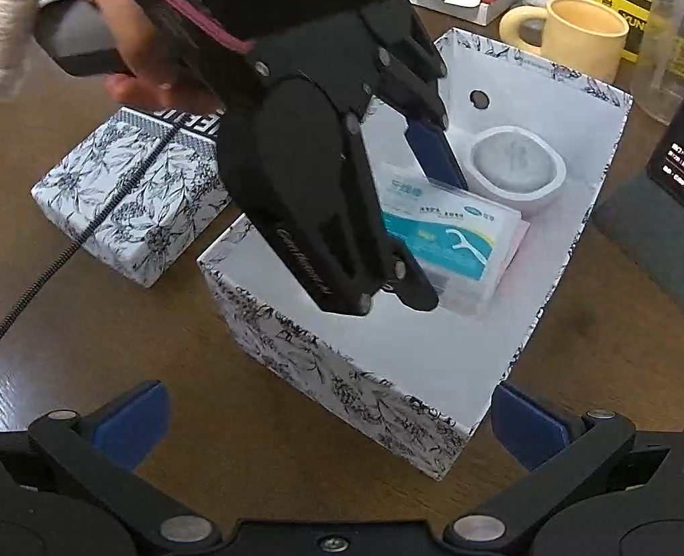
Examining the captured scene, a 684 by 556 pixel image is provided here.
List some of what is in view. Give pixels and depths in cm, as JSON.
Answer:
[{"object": "floral box", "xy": [372, 385], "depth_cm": 20.8}]

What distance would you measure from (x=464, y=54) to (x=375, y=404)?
11.03 inches

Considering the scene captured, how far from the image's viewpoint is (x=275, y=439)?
28.6 cm

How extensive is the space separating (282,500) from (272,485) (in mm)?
11

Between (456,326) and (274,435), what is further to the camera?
(456,326)

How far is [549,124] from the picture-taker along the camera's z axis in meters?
0.357

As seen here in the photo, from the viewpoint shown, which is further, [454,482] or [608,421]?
[454,482]

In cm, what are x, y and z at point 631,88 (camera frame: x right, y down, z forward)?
(31.2, -19.9, 44.4)

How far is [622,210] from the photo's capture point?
14.33 inches

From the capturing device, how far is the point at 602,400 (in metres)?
0.282

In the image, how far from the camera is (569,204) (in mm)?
363

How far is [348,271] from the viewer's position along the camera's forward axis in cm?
17.9

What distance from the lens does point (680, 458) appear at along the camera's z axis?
0.211ft

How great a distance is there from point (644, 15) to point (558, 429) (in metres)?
0.550

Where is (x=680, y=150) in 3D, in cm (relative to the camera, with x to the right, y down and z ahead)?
(29.2, -10.7, 34.9)

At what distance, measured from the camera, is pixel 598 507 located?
0.055m

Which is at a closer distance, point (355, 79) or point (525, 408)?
point (525, 408)

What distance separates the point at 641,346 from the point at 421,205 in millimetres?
195
